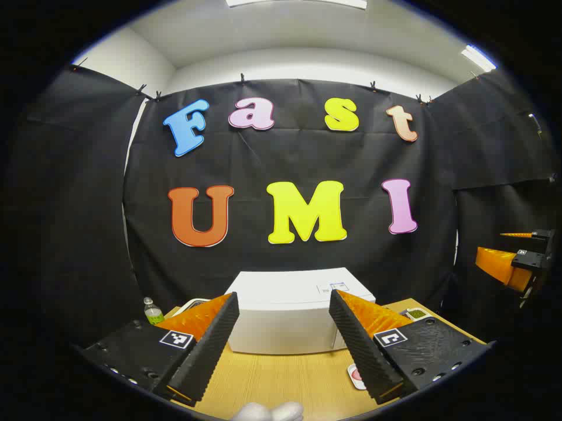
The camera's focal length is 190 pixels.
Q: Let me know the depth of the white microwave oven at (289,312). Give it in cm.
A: 36.2 cm.
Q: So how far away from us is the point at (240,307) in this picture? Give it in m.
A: It's roughly 0.369 m from the lens.
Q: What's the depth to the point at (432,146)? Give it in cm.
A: Estimated at 73.6 cm.
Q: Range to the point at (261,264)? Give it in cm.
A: 75.0 cm from the camera.
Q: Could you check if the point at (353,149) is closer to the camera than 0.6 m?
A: No
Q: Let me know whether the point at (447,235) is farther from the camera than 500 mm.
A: Yes
